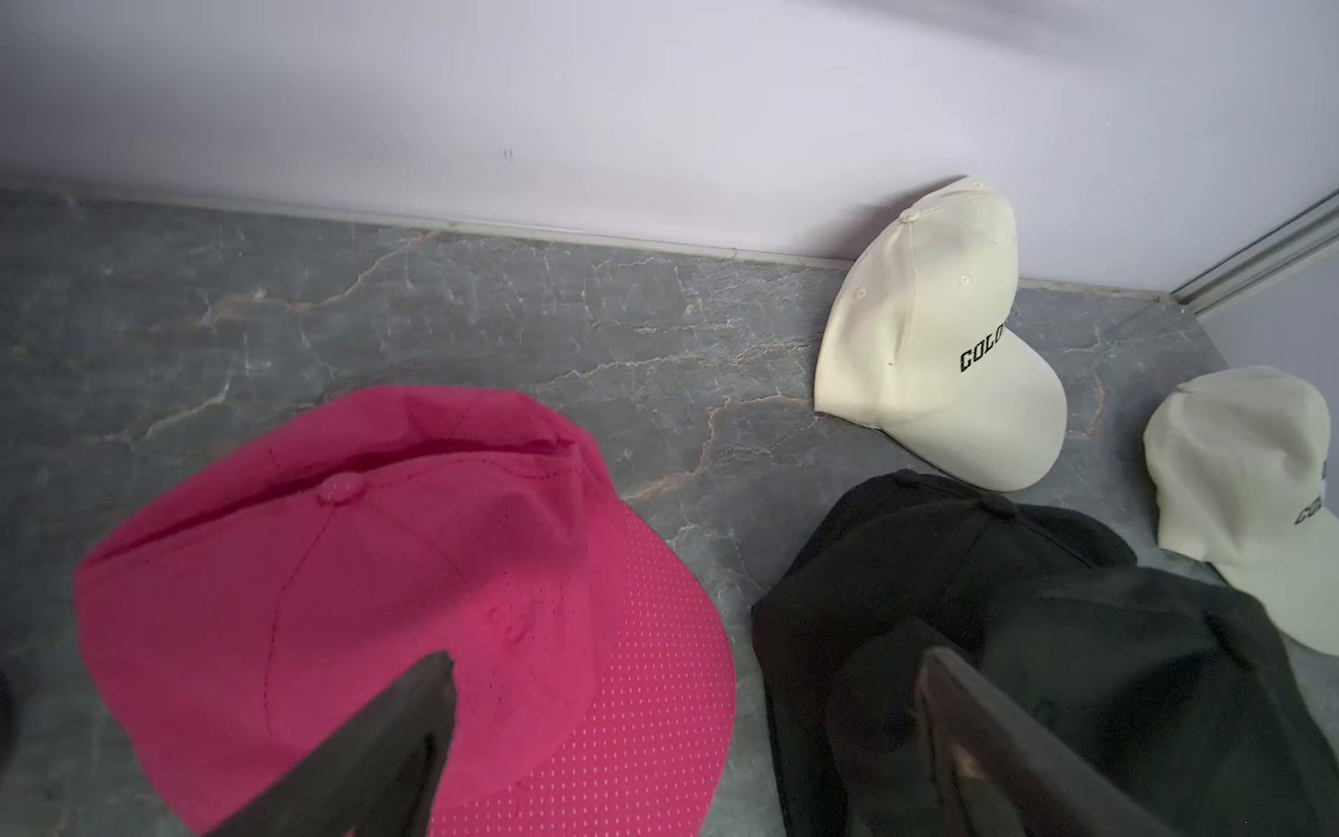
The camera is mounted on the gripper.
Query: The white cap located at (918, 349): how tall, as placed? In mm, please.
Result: 94 millimetres.
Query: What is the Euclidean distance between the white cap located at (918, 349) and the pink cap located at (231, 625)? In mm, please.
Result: 384 millimetres.
